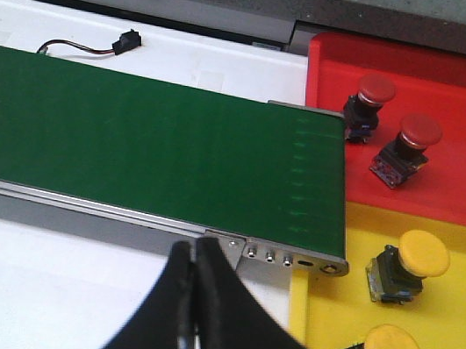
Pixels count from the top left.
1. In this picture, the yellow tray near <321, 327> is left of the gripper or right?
Right, that's it.
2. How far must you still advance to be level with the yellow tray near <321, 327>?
Estimated 8 in.
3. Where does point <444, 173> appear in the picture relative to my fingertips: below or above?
Point <444, 173> appears above the fingertips in the picture.
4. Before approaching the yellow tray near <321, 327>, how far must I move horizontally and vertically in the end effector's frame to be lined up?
You'd move 4 in right and 8 in down.
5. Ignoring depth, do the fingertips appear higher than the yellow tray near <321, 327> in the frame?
Yes.
